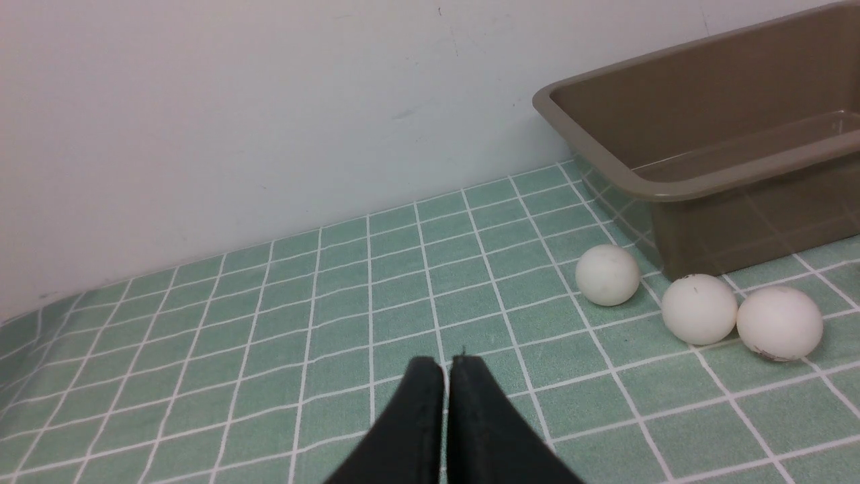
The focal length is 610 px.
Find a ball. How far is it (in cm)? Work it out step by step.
Pixel: (607, 269)
Opposite edges: (585, 252), (629, 297)
Size in pixels = √((629 − 585)² + (297 − 252)²) = 63 px
Real size ≈ 3.9 cm
Depth = focal length × real size / size in pixels = 610 × 3.9 / 63 = 37.8 cm
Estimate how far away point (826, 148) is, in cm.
32.6
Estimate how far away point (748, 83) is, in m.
0.524
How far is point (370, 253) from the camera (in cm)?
53.2
